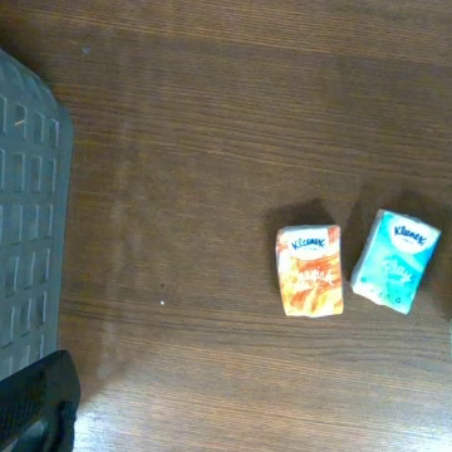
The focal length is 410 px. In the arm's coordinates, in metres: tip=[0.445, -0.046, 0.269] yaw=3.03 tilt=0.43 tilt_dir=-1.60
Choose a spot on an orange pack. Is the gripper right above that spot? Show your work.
Orange pack: pixel (308, 244)
Where the gripper would land: (293, 259)
Gap right in the picture ≈ 0.013 m
Gap up in the picture ≈ 0.013 m
Picture right, in the arm's axes = (cos(yaw), sin(yaw)) = (cos(3.03), sin(3.03)) = (-0.994, 0.111)
Picture up, in the arm's axes = (-sin(yaw), cos(yaw)) = (-0.111, -0.994)
Move = gap right × picture right + gap up × picture up = 0.013 × (-0.994, 0.111) + 0.013 × (-0.111, -0.994) = (-0.014, -0.011) m
New position = tip + move = (0.445, -0.046) + (-0.014, -0.011) = (0.431, -0.057) m
Length of the move = √((-0.014)² + (-0.011)²) = 0.018 m
Lined up (within 0.02 m)? 0.018 < 0.02, so yes
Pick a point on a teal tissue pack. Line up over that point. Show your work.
Teal tissue pack: pixel (402, 240)
Where the gripper would land: (293, 259)
Gap right in the picture ≈ 0.091 m
Gap up in the picture ≈ 0.017 m
Picture right, in the arm's axes = (cos(yaw), sin(yaw)) = (cos(3.03), sin(3.03)) = (-0.994, 0.111)
Picture up, in the arm's axes = (-sin(yaw), cos(yaw)) = (-0.111, -0.994)
Move = gap right × picture right + gap up × picture up = 0.091 × (-0.994, 0.111) + 0.017 × (-0.111, -0.994) = (-0.092, -0.007) m
New position = tip + move = (0.445, -0.046) + (-0.092, -0.007) = (0.353, -0.053) m
Length of the move = √((-0.092)² + (-0.007)²) = 0.092 m
Lined up to begin with (within 0.02 m)? 0.092 ≥ 0.02, so no
